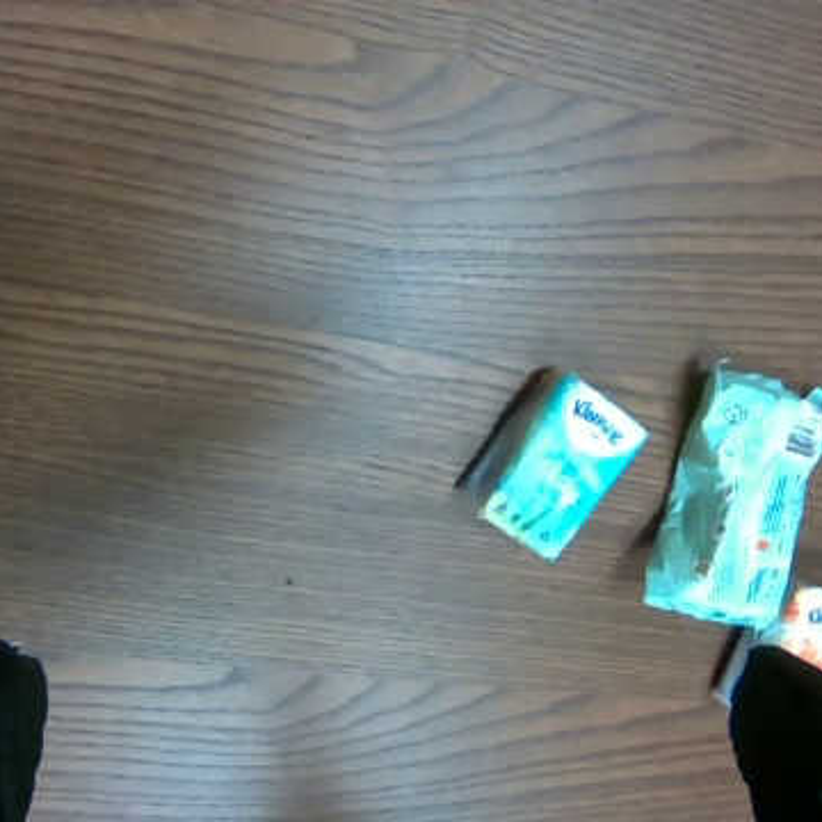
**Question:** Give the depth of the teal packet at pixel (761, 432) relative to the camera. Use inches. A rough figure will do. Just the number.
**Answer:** 13

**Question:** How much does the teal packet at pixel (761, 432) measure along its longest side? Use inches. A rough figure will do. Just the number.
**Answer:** 5

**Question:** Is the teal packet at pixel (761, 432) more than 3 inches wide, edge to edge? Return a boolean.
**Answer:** False

